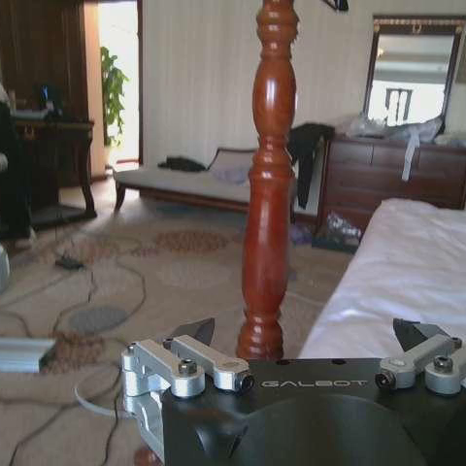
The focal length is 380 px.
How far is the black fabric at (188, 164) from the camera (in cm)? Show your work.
True size ≈ 42.4 cm
Edge pixels: (164, 161), (205, 167)
Size in the image = √((205 - 164)² + (167 - 161)²) = 41 px
Distance from the camera = focal length · true size / size in the image = 380 · 42.4 / 41 = 393.0 cm
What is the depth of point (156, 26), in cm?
385.5
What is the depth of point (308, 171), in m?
2.946
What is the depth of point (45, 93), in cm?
282.4
